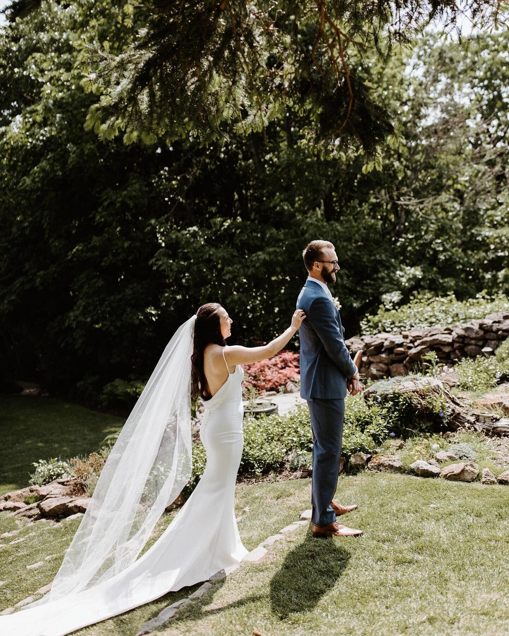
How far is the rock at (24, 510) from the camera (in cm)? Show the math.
Edges: (11, 515), (38, 509)
Actual span ≈ 34.5 cm
Span in the image = √((38 - 11)² + (515 - 509)²) = 28 px
Focal length ≈ 520 px
Distance = focal length · actual span / span in the image = 520 · 34.5 / 28 = 640.7 cm
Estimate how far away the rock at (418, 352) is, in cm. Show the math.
Edges: (410, 360), (427, 346)
Actual span ≈ 37.8 cm
Span in the image = √((427 - 410)² + (360 - 346)²) = 22 px
Distance = focal length · actual span / span in the image = 520 · 37.8 / 22 = 893.5 cm
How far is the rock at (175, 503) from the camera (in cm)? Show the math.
Edges: (167, 511), (184, 495)
Actual span ≈ 26.1 cm
Span in the image = √((184 - 167)² + (511 - 495)²) = 23 px
Distance = focal length · actual span / span in the image = 520 · 26.1 / 23 = 590.1 cm
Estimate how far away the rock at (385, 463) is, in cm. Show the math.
Edges: (368, 462), (402, 464)
Actual span ≈ 35.6 cm
Span in the image = √((402 - 368)² + (464 - 462)²) = 34 px
Distance = focal length · actual span / span in the image = 520 · 35.6 / 34 = 544.5 cm
